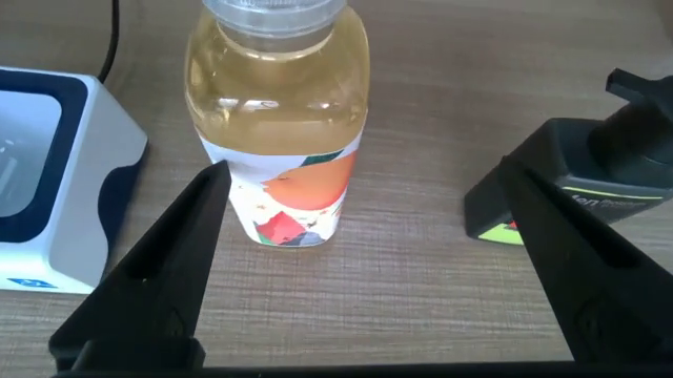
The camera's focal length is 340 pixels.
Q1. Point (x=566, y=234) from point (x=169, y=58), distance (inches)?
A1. 12 inches

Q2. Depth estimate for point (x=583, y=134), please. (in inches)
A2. 6 inches

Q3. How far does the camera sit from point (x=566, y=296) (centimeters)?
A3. 9 centimeters

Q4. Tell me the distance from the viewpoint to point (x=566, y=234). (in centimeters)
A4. 9 centimeters

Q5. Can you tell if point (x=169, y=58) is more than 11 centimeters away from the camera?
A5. yes

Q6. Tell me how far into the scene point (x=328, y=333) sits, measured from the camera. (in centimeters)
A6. 20 centimeters

